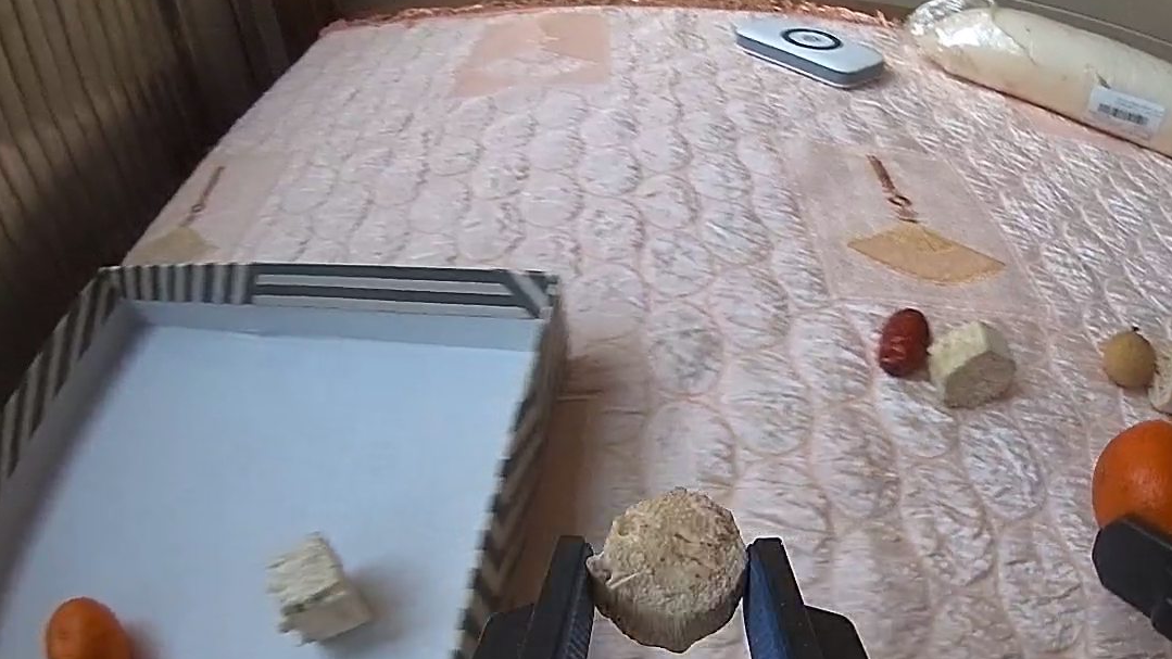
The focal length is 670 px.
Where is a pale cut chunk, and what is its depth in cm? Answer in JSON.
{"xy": [669, 569], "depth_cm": 11.2}
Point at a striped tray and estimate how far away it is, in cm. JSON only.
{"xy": [523, 409], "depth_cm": 17.8}
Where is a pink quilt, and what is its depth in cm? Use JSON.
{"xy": [783, 214], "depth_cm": 29.7}
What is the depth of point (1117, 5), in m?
0.61
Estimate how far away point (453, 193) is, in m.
0.30
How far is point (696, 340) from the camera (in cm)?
24.3
